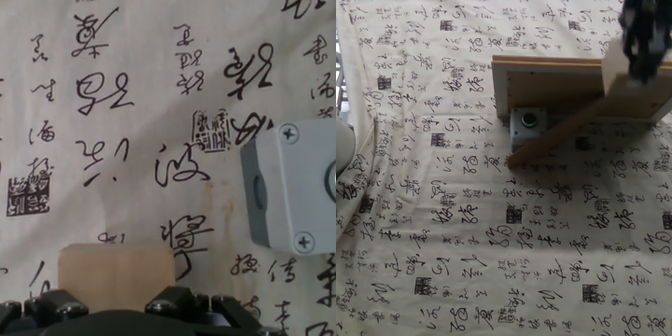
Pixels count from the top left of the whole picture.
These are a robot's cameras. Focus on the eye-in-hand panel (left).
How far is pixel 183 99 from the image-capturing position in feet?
1.116

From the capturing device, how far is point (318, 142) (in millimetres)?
265

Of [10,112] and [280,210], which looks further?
[10,112]

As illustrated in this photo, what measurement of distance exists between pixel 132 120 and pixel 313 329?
0.635ft

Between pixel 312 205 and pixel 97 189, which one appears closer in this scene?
pixel 312 205

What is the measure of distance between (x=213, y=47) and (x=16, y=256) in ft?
0.675

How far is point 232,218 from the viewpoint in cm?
33.8

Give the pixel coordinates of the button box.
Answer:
(333, 180)

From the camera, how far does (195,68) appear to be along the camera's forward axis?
0.344 m

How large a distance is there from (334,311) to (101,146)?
20.1cm

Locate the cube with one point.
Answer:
(117, 263)

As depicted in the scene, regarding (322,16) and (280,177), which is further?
(322,16)

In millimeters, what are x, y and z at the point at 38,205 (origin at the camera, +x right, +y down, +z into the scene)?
(-90, 26, 318)

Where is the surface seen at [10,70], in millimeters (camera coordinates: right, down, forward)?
(-115, -71, 332)

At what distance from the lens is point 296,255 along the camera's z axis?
13.42 inches

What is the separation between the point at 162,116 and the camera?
337mm

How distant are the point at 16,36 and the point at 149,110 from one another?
0.113 metres

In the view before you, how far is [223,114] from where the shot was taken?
13.58 inches

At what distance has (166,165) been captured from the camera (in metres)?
0.336
